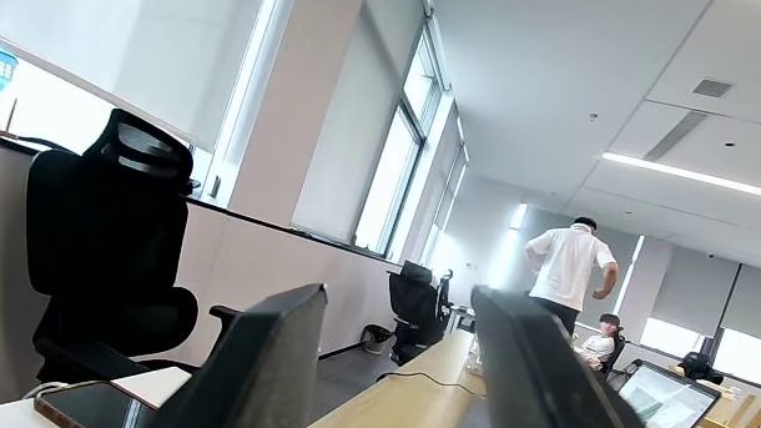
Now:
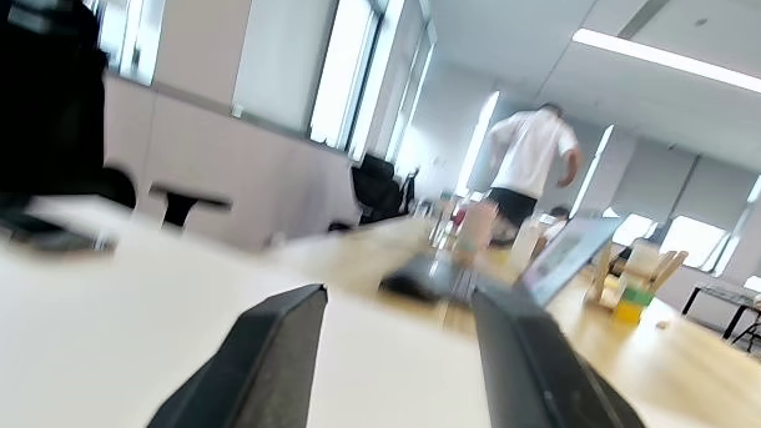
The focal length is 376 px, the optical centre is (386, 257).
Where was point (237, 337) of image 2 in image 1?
on the gripper
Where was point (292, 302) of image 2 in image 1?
on the gripper
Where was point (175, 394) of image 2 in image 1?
on the gripper
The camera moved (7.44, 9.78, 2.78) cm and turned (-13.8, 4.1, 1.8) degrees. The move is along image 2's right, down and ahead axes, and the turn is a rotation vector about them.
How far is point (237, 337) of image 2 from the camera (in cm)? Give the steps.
Match in image 1: it moves with the camera, so can't triangulate
Estimated depth ≈ 6.8 cm
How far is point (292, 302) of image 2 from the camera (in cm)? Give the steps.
Match in image 1: it moves with the camera, so can't triangulate
Estimated depth ≈ 8.1 cm
